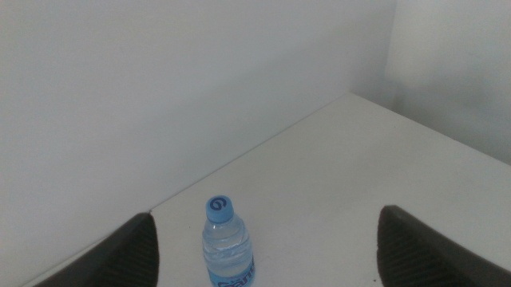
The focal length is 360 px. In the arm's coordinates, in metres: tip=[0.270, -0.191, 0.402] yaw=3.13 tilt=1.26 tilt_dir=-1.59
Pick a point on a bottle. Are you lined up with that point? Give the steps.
Bottle: pixel (227, 251)
Spot straight below the gripper: below the image
Gap right in the image ≈ -0.043 m
Gap up in the image ≈ 0.185 m
Image right, in the arm's axes = (cos(yaw), sin(yaw)) = (cos(3.13), sin(3.13)) = (-1.000, 0.012)
Image up, in the arm's axes = (-sin(yaw), cos(yaw)) = (-0.012, -1.000)
Move = gap right * image right + gap up * image up = -0.043 * (-1.000, 0.012) + 0.185 * (-0.012, -1.000) = (0.041, -0.186) m
Target = tip + move = (0.270, -0.191) + (0.041, -0.186) = (0.311, -0.377) m
Length of the move = sqrt(0.041^2 + (-0.186)^2) = 0.190 m
Lined up (within 0.02 m)? 0.190 >= 0.02, so no
